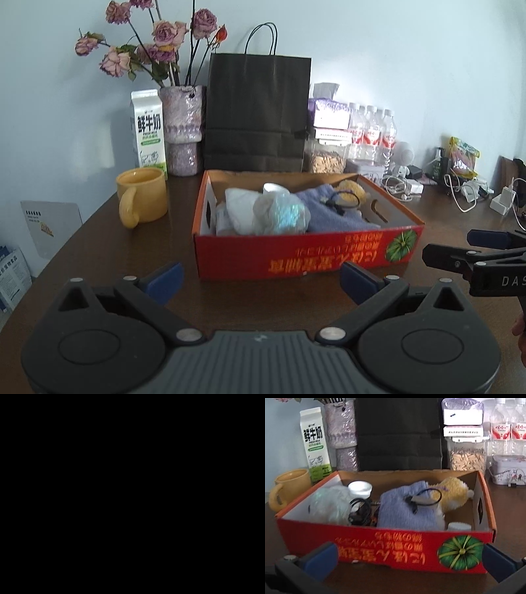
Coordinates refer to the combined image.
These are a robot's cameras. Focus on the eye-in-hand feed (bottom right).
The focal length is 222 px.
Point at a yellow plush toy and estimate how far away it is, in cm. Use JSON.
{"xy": [455, 494], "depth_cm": 37.8}
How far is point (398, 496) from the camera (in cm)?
38.7
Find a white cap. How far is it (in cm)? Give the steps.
Position in the image: (359, 489)
Opposite edges: (348, 488), (371, 490)
Size in pixels = √((371 - 348)² + (490 - 488)²) = 23 px
Real size ≈ 4.1 cm
Distance from the camera = focal length × real size / size in pixels = 222 × 4.1 / 23 = 39.6 cm
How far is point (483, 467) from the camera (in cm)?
56.7
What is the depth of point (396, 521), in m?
0.319
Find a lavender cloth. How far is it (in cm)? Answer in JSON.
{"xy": [407, 512], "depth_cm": 33.9}
